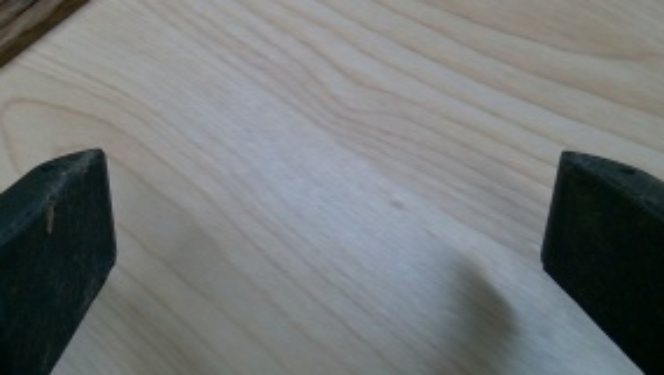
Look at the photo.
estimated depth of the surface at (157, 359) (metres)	0.10
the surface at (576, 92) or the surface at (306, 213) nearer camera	surface at (306, 213)
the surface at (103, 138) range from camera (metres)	0.12
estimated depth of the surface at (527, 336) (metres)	0.11
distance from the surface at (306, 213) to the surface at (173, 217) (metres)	0.03
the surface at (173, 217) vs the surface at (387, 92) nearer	surface at (173, 217)
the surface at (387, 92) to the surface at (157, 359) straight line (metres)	0.09
